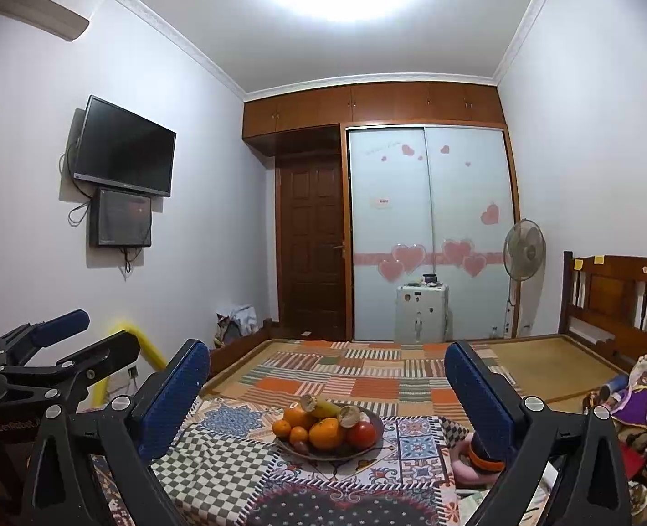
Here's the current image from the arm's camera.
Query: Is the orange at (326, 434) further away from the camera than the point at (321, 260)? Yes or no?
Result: no
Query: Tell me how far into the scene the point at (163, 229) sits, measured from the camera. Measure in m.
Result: 1.590 m
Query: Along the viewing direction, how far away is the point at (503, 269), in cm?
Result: 206.1 cm
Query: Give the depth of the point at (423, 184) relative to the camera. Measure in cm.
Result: 223.5 cm
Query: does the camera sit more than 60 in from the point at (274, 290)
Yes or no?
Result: yes
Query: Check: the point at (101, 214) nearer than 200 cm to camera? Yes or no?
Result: yes
